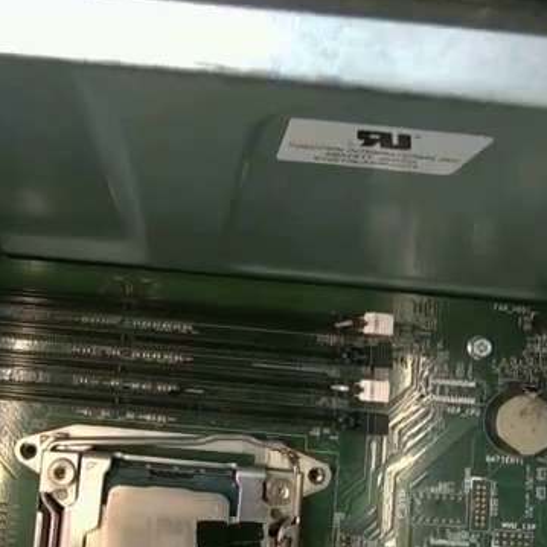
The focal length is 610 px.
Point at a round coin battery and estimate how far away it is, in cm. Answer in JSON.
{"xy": [521, 424], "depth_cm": 19.4}
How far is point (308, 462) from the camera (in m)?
0.196
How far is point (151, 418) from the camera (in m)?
0.197
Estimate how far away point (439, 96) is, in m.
0.055
